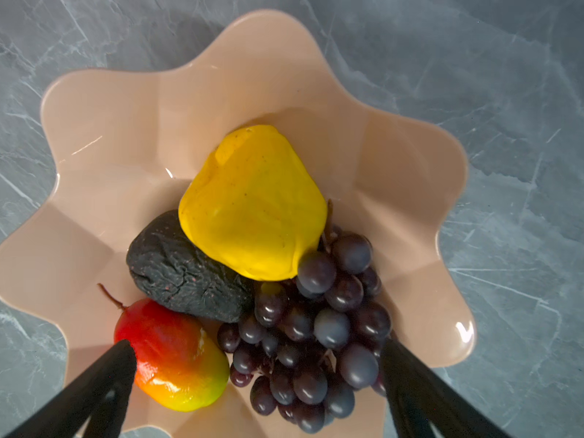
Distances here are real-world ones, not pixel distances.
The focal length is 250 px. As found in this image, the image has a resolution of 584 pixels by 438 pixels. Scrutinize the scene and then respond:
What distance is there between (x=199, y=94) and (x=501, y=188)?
8.76 inches

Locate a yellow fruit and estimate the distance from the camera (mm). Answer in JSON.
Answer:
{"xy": [252, 204], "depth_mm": 103}

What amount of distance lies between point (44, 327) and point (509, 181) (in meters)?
0.391

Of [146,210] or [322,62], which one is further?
[146,210]

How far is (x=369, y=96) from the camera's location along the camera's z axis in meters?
0.176

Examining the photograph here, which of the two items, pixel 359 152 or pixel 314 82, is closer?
pixel 314 82

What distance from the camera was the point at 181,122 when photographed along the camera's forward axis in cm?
12.9

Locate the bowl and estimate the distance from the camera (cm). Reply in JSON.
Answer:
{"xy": [108, 113], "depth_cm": 10.9}

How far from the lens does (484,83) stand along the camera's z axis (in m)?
0.184

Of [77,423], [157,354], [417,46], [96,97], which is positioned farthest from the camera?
[417,46]

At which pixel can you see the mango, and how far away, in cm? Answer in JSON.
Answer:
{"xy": [172, 356], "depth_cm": 13.8}

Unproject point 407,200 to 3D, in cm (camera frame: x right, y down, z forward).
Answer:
(6.2, -1.0, 14.4)

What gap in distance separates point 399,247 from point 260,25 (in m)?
0.134

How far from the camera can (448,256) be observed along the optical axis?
215 mm

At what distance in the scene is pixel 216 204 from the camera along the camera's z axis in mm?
102

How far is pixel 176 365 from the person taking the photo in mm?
138

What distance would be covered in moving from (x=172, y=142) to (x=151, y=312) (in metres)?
0.098

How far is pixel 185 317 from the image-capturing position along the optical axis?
0.500ft

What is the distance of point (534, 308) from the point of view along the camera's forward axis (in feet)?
0.776

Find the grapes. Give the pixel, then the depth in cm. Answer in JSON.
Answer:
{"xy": [317, 322], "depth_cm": 13.1}

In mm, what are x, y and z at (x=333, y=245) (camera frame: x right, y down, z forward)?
(19, 12, 126)

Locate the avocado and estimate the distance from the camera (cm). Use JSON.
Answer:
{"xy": [184, 273], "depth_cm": 13.4}
